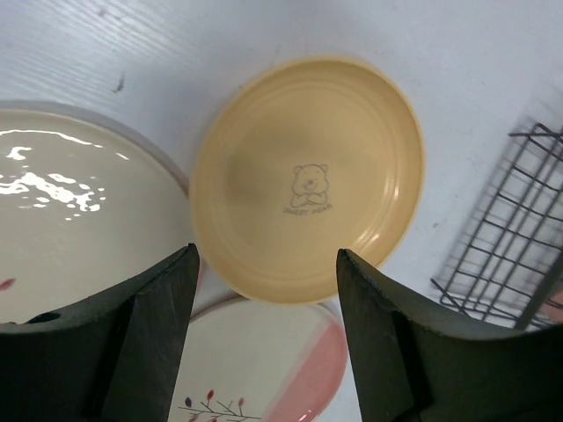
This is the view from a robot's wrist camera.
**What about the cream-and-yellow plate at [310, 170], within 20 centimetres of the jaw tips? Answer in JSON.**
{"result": true}

